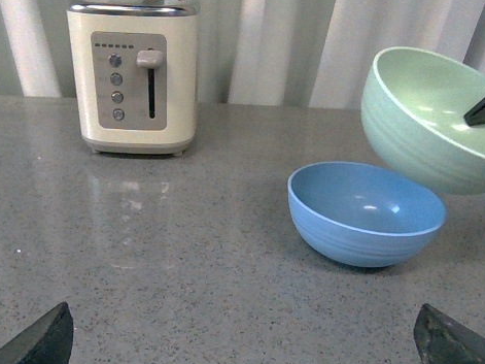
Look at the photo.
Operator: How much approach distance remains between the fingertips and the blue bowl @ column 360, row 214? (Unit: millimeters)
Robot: 286 millimeters.
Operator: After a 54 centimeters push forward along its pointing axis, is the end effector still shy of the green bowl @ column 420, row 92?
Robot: Nope.
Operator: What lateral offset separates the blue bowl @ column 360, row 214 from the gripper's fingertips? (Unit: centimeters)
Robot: Right 15.1 centimeters.
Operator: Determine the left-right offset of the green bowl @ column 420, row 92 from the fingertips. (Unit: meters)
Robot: Right 0.185 meters.
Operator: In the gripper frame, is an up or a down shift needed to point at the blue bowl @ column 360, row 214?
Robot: Down.
